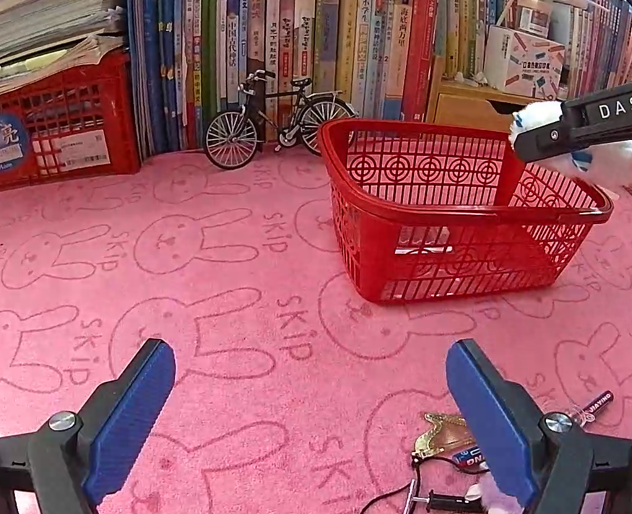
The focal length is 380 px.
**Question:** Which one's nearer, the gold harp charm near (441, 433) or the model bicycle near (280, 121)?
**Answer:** gold harp charm

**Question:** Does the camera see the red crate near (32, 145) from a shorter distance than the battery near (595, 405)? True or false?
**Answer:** False.

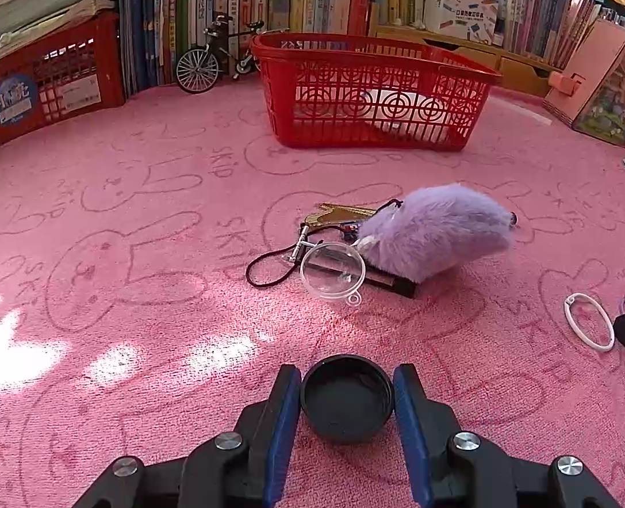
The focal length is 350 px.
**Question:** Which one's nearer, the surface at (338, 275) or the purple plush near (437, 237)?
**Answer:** purple plush near (437, 237)

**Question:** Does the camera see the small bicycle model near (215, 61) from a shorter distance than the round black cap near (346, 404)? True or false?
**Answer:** False.

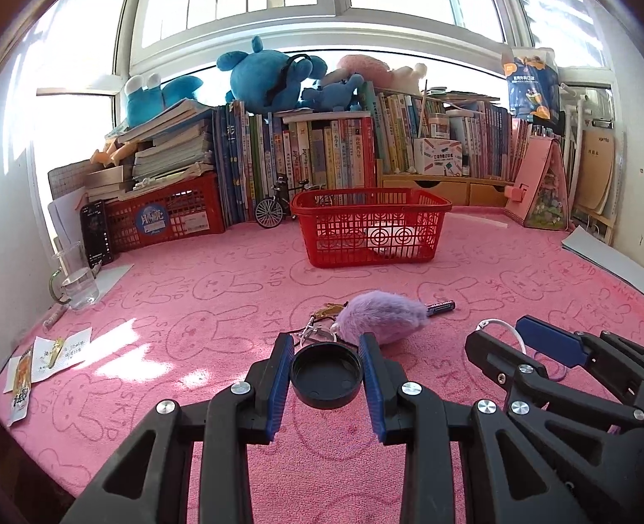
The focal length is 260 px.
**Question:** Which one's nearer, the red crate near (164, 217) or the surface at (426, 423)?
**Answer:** surface at (426, 423)

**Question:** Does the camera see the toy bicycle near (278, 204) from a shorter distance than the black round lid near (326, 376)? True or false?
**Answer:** False.

